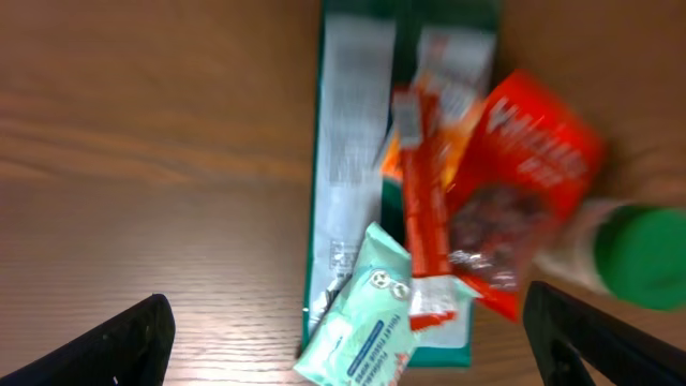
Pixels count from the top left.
Relative to my fingertips, how far to the side is the long red stick packet near 415,105?
(A) 1.9 inches right
(B) 1.9 inches left
Answer: A
Along the tool's pointing axis, how far past the tip is the long red stick packet near 415,105?
(A) 10.8 inches
(B) 31.7 inches
(C) 6.3 inches
(D) 18.5 inches
Answer: C
How much higher or lower than the tool line is the long red stick packet near 415,105, as seen by the wrist camera?
(A) 1.1 inches down
(B) 1.1 inches up
Answer: B
